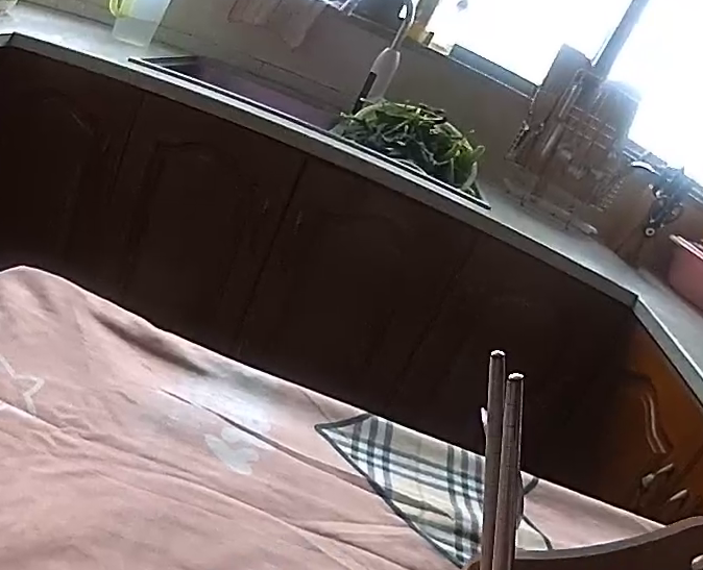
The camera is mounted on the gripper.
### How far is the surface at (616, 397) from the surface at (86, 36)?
about 1381mm

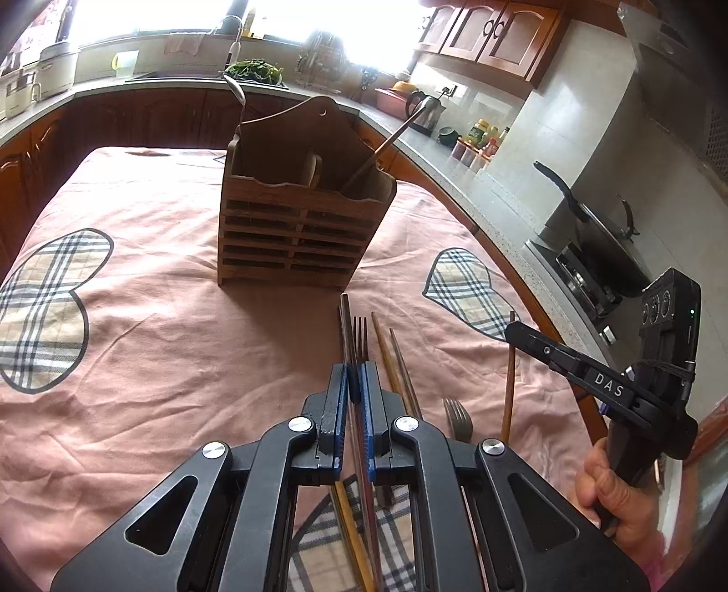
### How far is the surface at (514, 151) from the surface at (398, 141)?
about 425mm

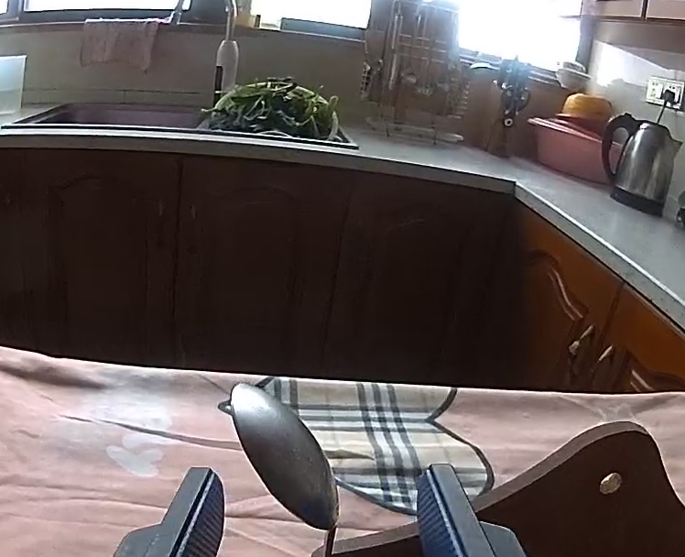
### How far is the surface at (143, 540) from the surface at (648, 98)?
about 1801mm

